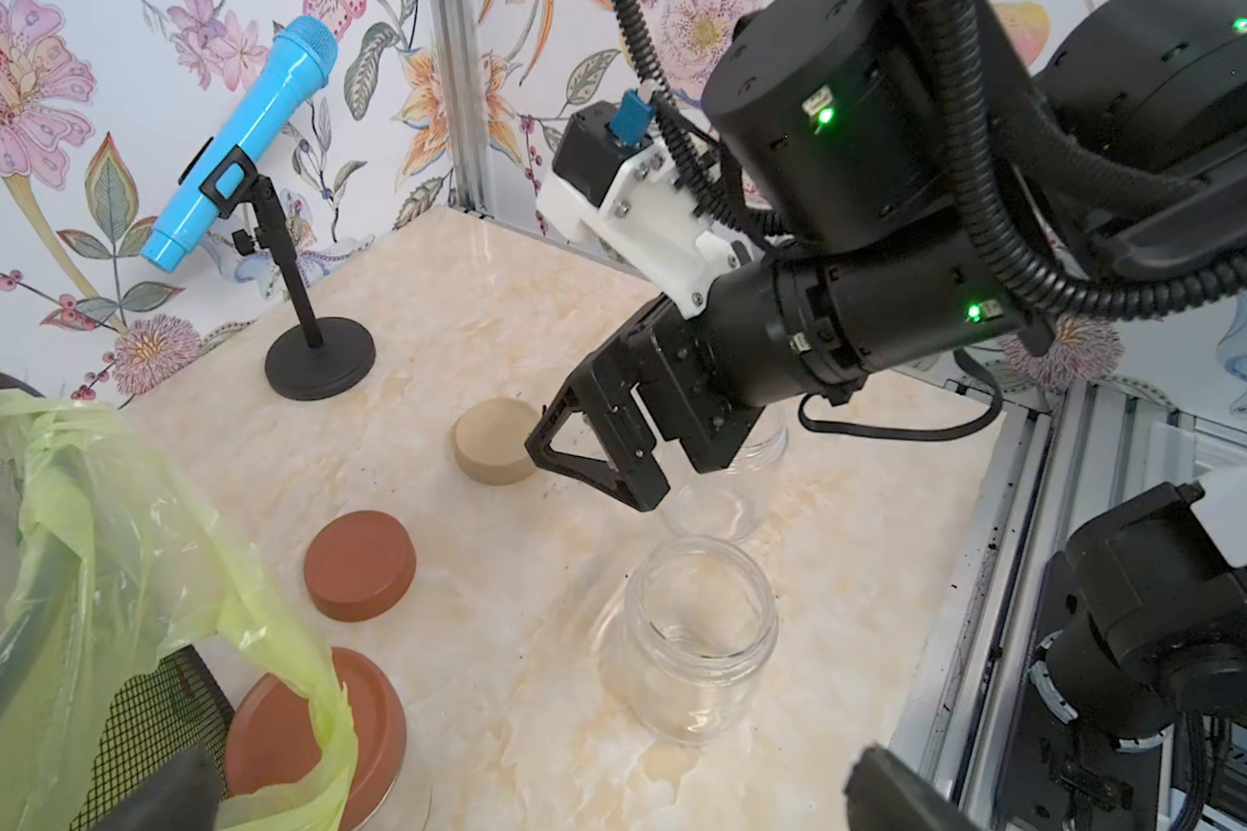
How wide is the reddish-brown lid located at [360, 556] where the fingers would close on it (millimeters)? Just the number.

81

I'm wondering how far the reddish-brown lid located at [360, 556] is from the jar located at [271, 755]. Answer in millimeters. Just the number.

194

